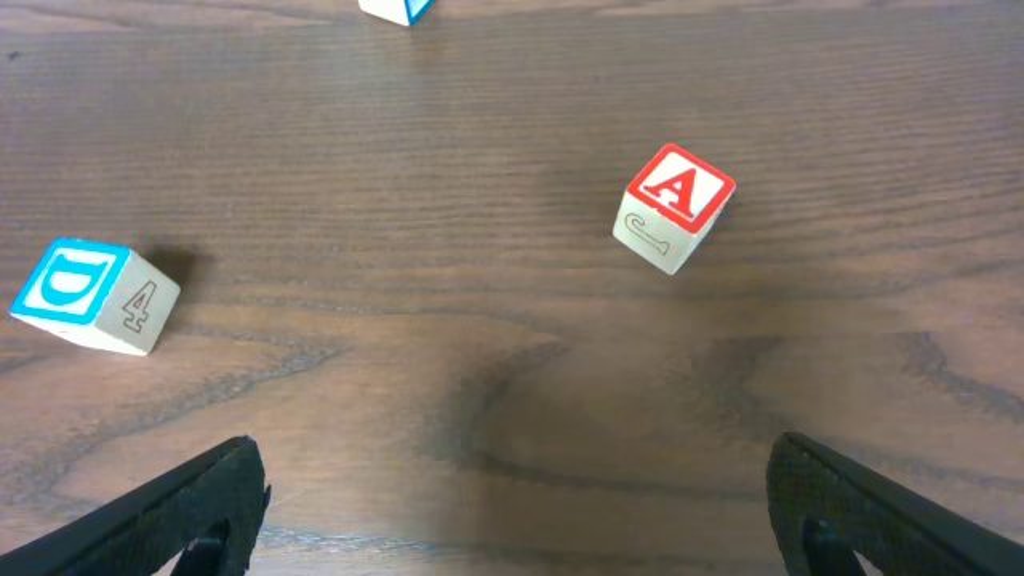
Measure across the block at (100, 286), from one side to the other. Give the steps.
Physical span ≈ 3.6 cm
Opposite edges: (76, 342), (118, 247)
Span in the image = √((118 − 76)² + (342 − 247)²) = 104 px
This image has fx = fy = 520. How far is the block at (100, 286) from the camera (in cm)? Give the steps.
Distance = focal length × physical span / span in the image = 520 × 3.6 / 104 = 18.0 cm
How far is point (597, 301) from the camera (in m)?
0.197
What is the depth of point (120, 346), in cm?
18.2
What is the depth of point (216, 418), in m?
0.180
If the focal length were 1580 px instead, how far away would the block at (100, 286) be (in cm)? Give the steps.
Distance = focal length × physical span / span in the image = 1580 × 3.6 / 104 = 54.7 cm
